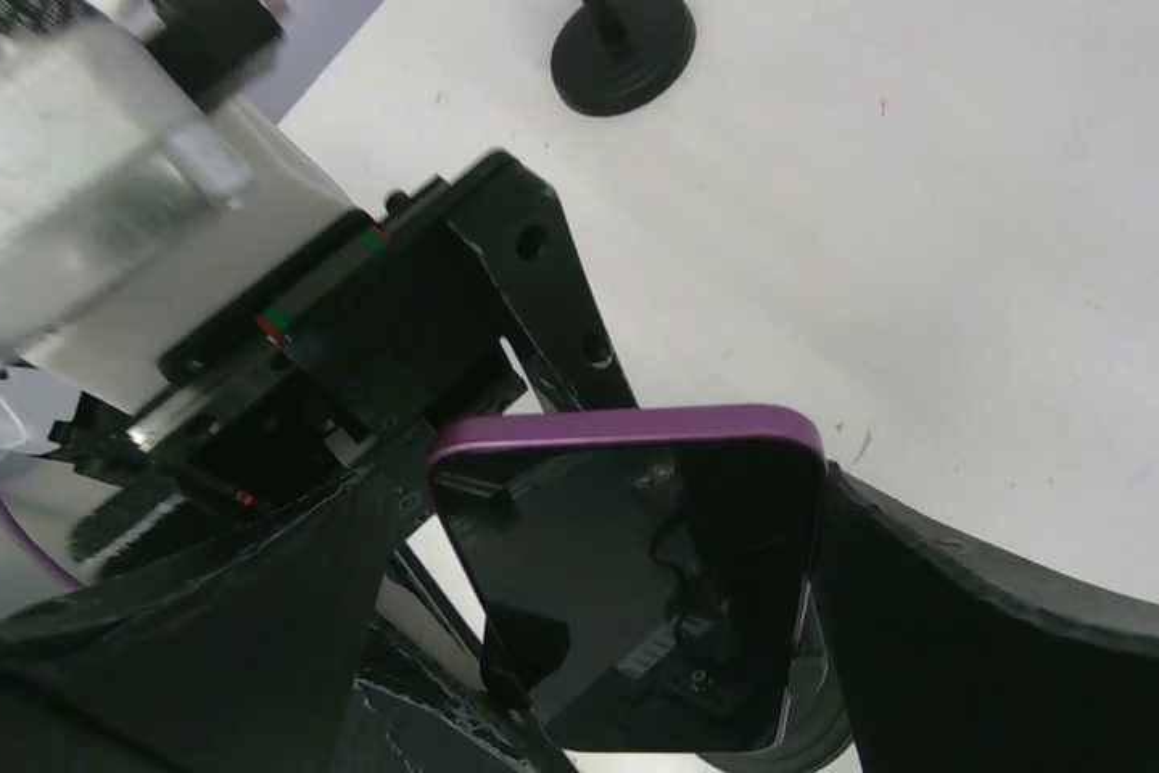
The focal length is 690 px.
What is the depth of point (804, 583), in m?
0.140
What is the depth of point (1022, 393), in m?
0.340
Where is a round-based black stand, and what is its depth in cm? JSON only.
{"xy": [626, 39], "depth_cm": 50.6}
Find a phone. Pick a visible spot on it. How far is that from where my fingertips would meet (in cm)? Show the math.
Where the fingertips would meet: pixel (586, 464), depth ≈ 14.9 cm
Phone: pixel (631, 516), depth ≈ 12.6 cm
Ahead = object depth − fingertip depth = 12.6 − 14.9 = -2.3 cm
Right of the fingertips ≈ 0.8 cm
Down from the fingertips ≈ 0.7 cm
Straight-line distance = √(ahead² + right² + down²) = √((-2.3)² + 0.8² + 0.7²) = 2.5 cm
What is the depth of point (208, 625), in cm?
7.8
